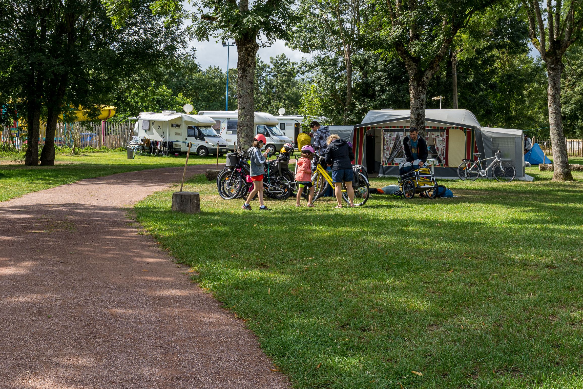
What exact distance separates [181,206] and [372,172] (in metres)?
14.0

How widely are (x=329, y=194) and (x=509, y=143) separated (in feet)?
38.7

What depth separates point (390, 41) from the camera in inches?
754

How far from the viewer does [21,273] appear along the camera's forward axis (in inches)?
288

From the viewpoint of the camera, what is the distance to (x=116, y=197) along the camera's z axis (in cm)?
1545

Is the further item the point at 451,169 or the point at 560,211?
the point at 451,169

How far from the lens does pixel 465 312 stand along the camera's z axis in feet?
20.7

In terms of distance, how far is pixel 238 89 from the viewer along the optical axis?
57.2 ft

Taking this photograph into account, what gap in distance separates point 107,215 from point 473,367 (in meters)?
8.88

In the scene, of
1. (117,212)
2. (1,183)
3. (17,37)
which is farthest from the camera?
(17,37)

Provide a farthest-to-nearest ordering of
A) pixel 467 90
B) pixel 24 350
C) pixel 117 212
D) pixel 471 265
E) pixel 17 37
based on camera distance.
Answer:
pixel 467 90 → pixel 17 37 → pixel 117 212 → pixel 471 265 → pixel 24 350

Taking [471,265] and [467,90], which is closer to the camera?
[471,265]

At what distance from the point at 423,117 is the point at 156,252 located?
41.5ft

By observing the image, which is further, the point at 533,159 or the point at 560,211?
the point at 533,159

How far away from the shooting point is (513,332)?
572 centimetres

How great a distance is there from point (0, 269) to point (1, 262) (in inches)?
14.4

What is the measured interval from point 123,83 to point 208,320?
22249 mm

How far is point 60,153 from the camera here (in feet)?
126

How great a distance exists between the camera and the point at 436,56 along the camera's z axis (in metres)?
19.4

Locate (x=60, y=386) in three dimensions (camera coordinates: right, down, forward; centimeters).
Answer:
(-147, 122, 418)

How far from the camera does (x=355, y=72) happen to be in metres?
38.2

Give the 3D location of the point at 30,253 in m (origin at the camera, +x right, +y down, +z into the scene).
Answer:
(-3.39, 0.79, 8.44)

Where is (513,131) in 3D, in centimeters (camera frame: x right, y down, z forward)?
(776, -233, 2656)
